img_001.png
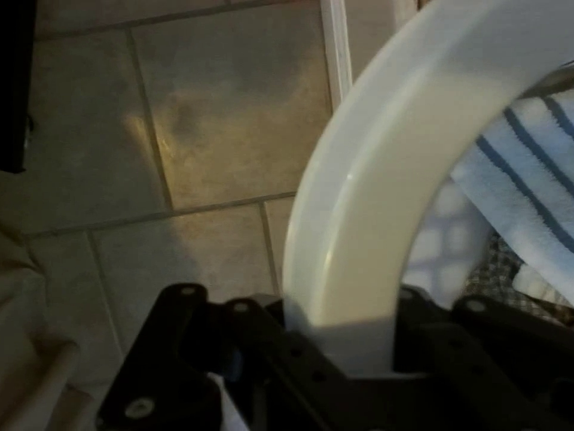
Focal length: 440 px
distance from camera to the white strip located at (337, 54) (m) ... 0.692
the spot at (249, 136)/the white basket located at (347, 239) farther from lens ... spot at (249, 136)
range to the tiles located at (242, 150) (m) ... 0.731
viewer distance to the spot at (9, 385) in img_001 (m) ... 0.692
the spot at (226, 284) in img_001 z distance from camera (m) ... 0.795
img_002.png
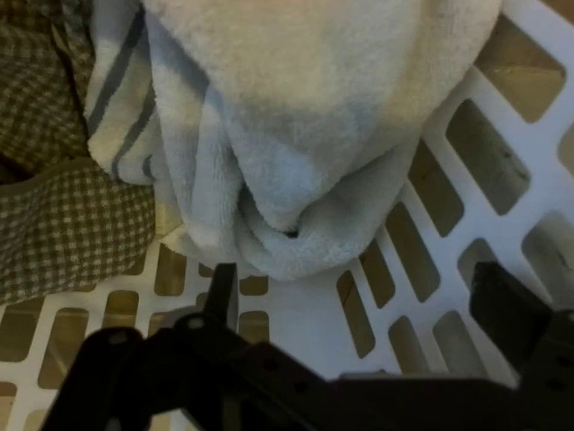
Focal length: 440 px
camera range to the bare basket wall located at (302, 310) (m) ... 0.274
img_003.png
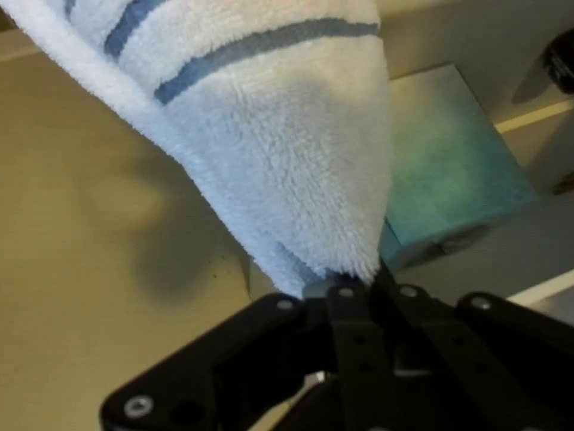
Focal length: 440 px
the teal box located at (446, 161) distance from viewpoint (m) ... 0.328
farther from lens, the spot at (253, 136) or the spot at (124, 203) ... spot at (124, 203)
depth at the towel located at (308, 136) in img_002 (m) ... 0.160
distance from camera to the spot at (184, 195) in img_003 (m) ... 0.912
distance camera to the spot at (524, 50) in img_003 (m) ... 0.390
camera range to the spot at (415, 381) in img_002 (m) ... 0.096
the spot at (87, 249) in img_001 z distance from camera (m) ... 0.762
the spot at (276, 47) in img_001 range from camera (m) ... 0.691
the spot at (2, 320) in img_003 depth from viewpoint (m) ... 0.818
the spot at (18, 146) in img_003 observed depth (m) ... 0.934
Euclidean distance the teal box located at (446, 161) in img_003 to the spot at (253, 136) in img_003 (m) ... 0.220
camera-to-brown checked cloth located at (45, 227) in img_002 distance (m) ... 0.264
